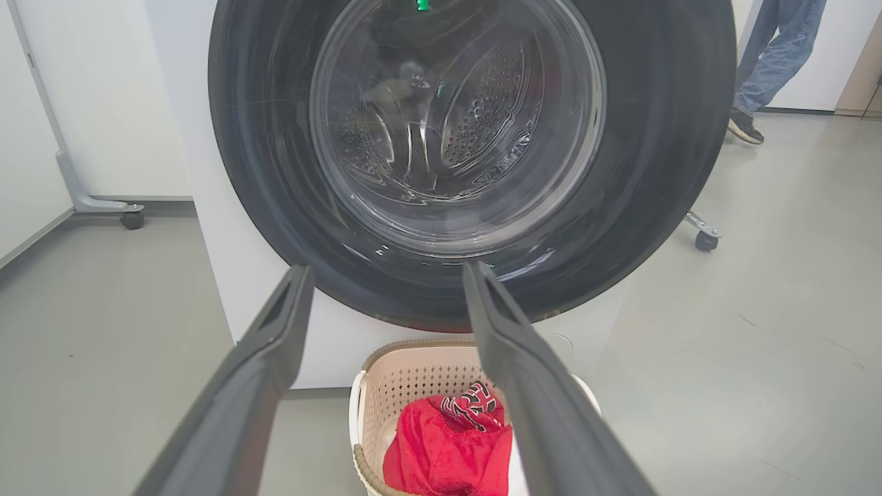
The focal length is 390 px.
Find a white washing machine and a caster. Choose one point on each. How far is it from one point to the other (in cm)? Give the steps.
White washing machine: pixel (450, 88), depth ≈ 44.8 cm
Caster: pixel (133, 219), depth ≈ 114.8 cm
Gap in the image plane ≈ 85.2 cm
Depth gap = 114.8 − 44.8 = 70.0 cm
Straight-line distance = √(gap in the image plane² + depth gap²) = √(85.2² + 70.0²) = 110.3 cm
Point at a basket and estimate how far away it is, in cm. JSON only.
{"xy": [416, 369], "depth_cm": 58.6}
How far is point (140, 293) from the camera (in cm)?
86.0
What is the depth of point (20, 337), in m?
0.723
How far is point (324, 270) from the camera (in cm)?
47.3
